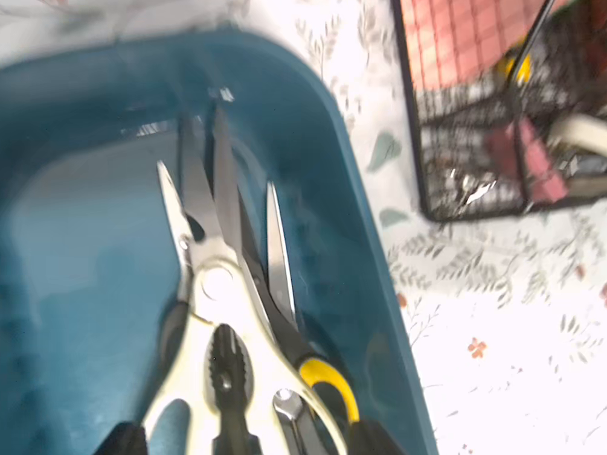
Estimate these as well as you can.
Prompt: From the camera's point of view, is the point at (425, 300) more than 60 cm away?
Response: No.

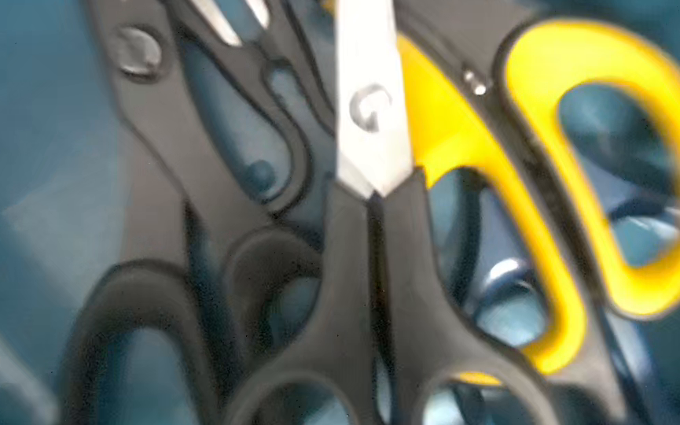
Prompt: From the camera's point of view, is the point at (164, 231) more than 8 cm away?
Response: Yes.

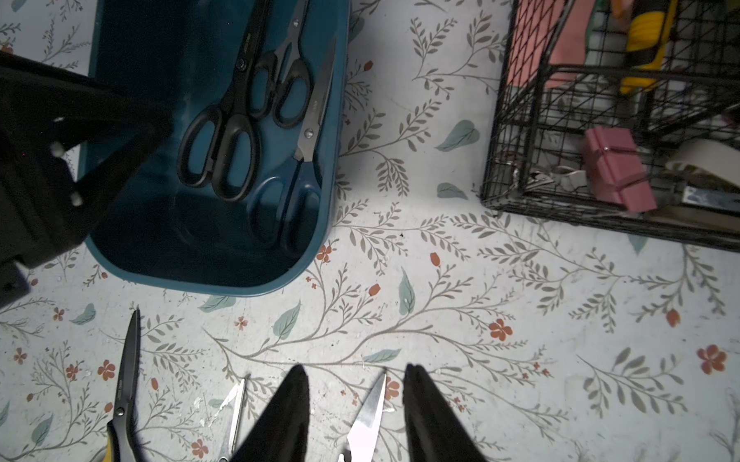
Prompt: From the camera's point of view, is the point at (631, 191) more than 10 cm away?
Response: Yes.

